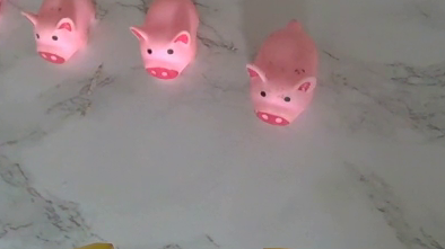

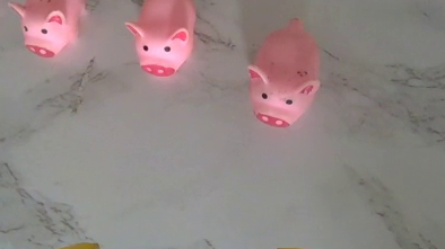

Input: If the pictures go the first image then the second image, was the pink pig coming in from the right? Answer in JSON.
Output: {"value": "no"}
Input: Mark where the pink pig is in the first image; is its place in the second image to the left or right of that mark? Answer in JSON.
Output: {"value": "right"}
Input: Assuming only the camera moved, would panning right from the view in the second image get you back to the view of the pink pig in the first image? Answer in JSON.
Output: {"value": "yes"}
